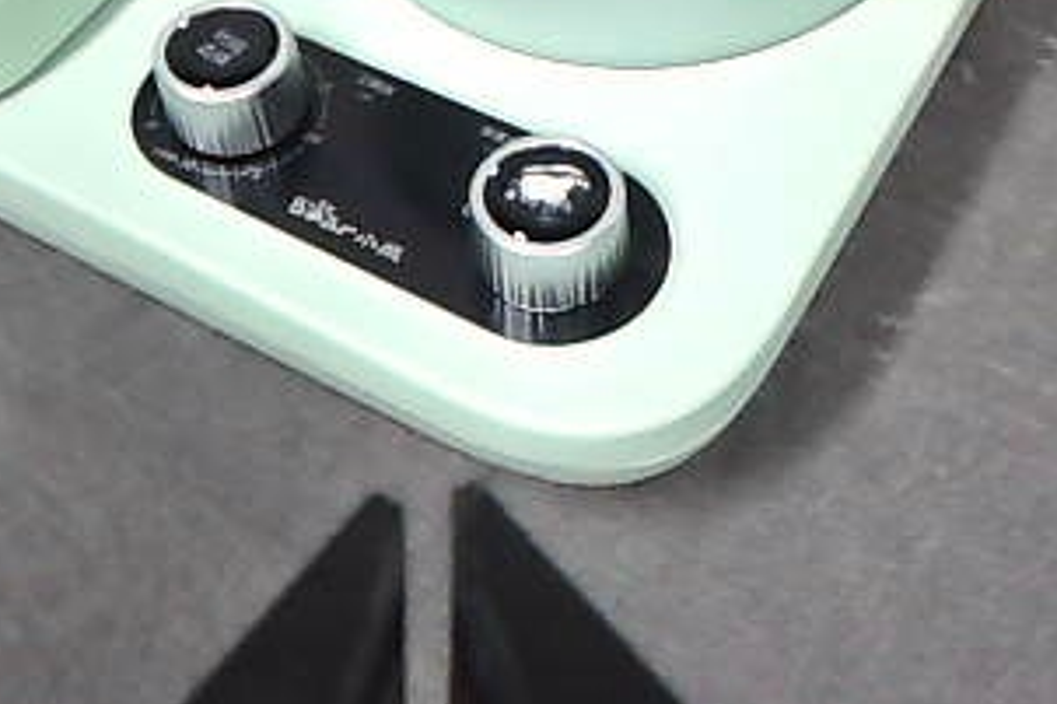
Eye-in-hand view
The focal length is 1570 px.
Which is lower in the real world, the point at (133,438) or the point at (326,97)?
The point at (133,438)
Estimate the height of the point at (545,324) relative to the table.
57mm
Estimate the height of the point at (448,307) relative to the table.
56mm
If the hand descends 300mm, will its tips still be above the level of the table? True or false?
False
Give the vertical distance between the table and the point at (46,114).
57mm
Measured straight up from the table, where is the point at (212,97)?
76mm
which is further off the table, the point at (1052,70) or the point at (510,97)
The point at (510,97)
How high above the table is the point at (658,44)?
63mm
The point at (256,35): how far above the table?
76mm
